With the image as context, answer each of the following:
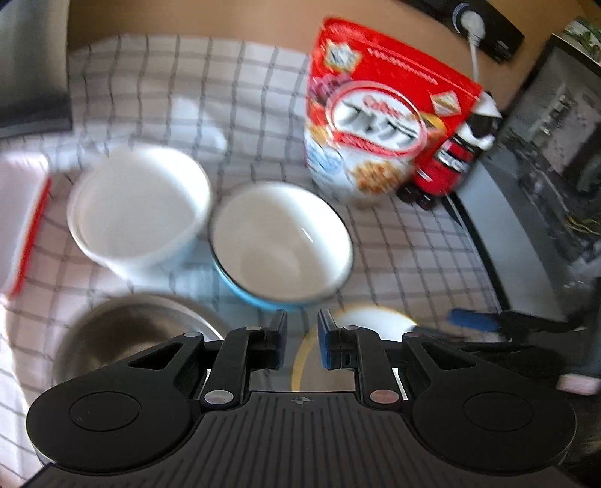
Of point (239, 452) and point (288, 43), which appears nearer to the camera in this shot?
point (239, 452)

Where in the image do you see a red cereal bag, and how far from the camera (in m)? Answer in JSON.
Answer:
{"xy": [379, 120], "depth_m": 0.338}

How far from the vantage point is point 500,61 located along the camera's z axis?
0.319 meters

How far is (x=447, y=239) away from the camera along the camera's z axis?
0.459m

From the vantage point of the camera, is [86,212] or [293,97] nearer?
[86,212]

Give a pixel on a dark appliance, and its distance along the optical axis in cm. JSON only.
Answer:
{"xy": [533, 188], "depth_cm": 40.6}

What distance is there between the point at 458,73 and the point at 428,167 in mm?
169

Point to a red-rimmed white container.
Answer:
[23,225]

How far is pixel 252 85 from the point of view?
0.374 meters

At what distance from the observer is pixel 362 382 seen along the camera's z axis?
0.066 m

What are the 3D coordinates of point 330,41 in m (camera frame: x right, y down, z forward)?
(0.036, -0.250, 0.273)

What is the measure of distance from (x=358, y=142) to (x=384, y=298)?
209 mm

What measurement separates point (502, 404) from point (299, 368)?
20.0 centimetres

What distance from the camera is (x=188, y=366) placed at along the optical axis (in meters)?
0.074

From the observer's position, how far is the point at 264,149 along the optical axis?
0.403 m

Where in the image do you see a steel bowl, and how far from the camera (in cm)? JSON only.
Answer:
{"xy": [128, 330], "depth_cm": 20.7}

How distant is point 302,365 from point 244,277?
121 mm

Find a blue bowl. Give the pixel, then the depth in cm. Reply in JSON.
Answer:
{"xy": [280, 244], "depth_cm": 34.1}

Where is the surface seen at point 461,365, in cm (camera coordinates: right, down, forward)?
(5.0, 3.7, 7.2)

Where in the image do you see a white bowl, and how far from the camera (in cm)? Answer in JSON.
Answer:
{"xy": [139, 210], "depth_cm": 29.7}

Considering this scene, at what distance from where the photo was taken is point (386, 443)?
0.145 ft

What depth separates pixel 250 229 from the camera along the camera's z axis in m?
0.307

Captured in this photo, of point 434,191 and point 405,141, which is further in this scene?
point 434,191
